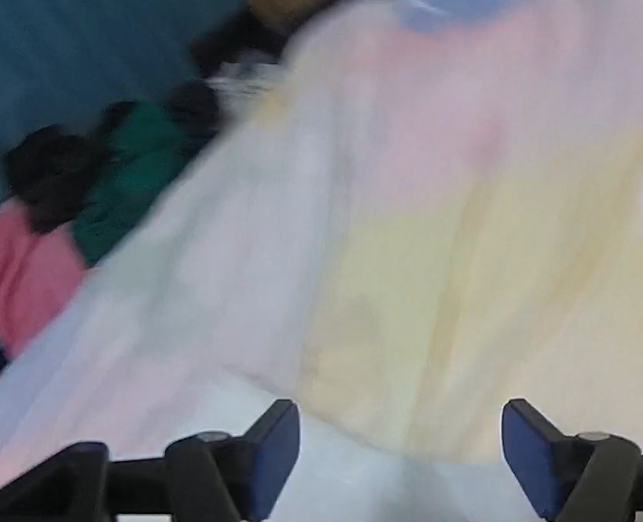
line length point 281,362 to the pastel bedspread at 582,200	0.198 metres
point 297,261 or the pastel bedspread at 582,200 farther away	point 297,261
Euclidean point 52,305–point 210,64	0.728 metres
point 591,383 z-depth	0.232 metres
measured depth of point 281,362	0.334 metres
